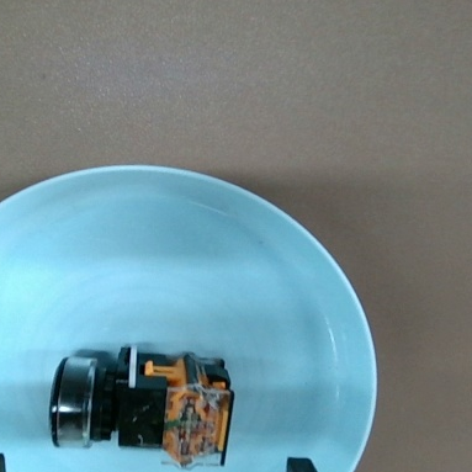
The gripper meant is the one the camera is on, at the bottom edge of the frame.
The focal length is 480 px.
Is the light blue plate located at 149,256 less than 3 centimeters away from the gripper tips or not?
no
